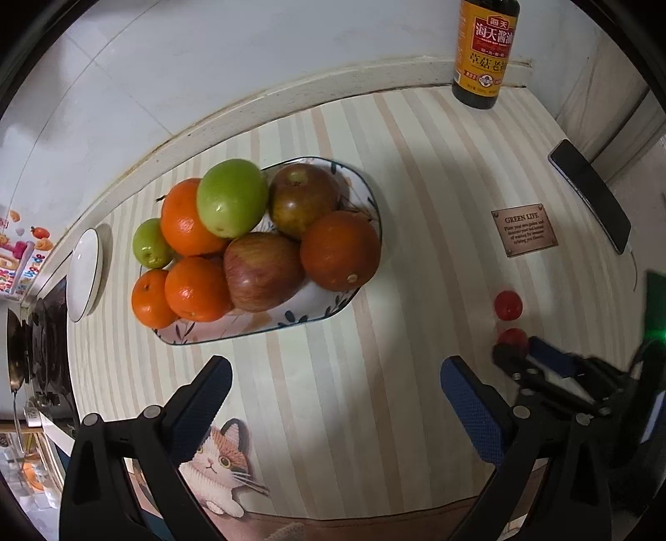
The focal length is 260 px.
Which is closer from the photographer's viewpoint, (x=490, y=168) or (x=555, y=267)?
(x=555, y=267)

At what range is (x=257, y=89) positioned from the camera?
0.237 meters

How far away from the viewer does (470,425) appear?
0.074 m

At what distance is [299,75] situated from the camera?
0.231 meters

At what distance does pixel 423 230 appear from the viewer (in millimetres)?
216

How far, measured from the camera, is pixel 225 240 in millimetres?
206

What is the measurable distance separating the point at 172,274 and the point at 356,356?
17.1 centimetres

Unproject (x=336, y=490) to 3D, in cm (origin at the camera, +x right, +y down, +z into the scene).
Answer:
(0.1, 19.6, 18.2)

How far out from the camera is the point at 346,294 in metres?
0.192

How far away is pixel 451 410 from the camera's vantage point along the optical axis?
0.594 feet

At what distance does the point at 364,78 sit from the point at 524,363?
338 millimetres

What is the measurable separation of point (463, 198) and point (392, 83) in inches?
7.32

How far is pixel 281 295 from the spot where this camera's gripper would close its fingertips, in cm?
6.5

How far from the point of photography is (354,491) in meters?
0.179

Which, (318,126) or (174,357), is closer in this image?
(174,357)

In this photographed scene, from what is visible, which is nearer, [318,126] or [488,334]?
[488,334]

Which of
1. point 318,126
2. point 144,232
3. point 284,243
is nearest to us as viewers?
point 284,243

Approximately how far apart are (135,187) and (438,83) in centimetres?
48.6

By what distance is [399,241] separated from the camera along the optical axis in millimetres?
218

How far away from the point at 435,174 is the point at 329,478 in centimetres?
31.0

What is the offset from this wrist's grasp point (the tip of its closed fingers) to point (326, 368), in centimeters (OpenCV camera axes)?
(-0.7, 3.8, 7.8)

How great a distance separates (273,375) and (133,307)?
6.24 inches

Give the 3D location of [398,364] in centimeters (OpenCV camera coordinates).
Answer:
(5.2, 6.7, 19.8)

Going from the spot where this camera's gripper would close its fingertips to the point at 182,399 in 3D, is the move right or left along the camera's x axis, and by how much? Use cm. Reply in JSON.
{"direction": "left", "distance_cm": 5.4}

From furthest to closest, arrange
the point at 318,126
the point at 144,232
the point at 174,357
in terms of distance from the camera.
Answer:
the point at 318,126 > the point at 174,357 > the point at 144,232

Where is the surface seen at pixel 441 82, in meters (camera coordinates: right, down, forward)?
(0.144, -0.272, 0.245)

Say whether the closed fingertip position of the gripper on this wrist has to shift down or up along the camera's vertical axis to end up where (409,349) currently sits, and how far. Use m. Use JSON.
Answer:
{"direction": "down", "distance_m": 0.020}
